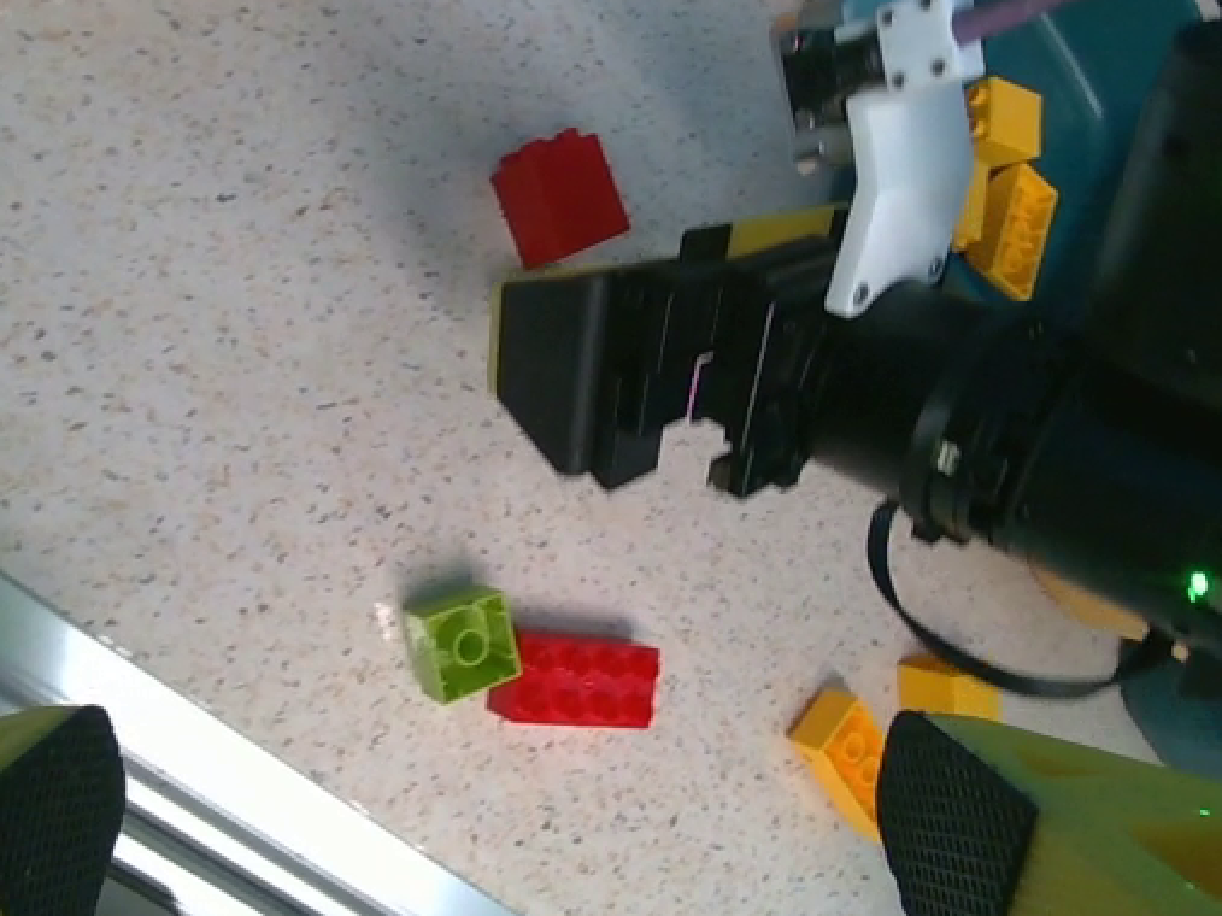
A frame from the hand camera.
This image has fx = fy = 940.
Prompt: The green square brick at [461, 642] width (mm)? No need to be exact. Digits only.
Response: 36

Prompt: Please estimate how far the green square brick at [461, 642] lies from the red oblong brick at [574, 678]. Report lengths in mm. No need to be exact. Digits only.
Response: 47

